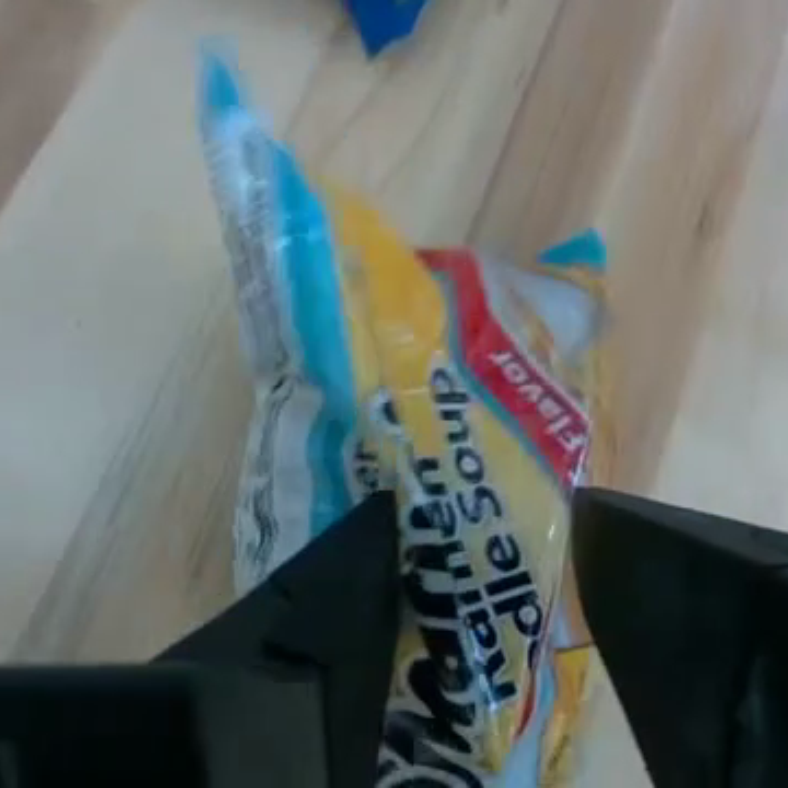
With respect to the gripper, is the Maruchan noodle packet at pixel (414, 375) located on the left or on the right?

left

